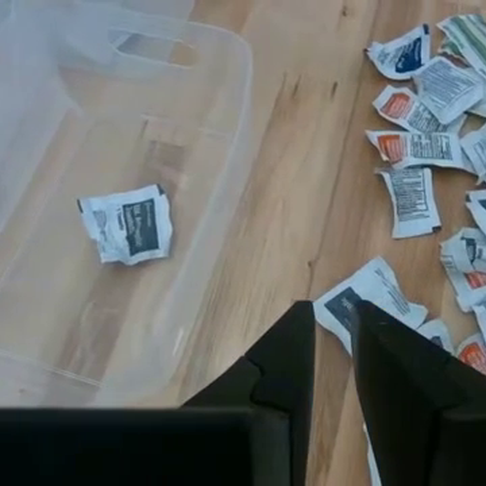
Looking at the image, is the small white packet at <124, 216> situated on the gripper's left or right? left
In gripper-forward terms, how far away is the small white packet at <124, 216> from the tips? I need it in inches. Just the number. 6.4
